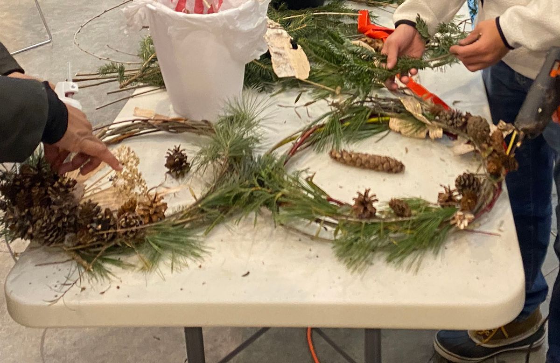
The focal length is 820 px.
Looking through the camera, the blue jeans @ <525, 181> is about 1.76 m away.
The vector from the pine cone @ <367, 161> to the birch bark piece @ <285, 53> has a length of 0.33 m.
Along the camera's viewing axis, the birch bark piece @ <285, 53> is 1.63 m out.
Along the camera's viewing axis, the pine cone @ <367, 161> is 1.43 m out.
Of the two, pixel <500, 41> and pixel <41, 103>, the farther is pixel <500, 41>.
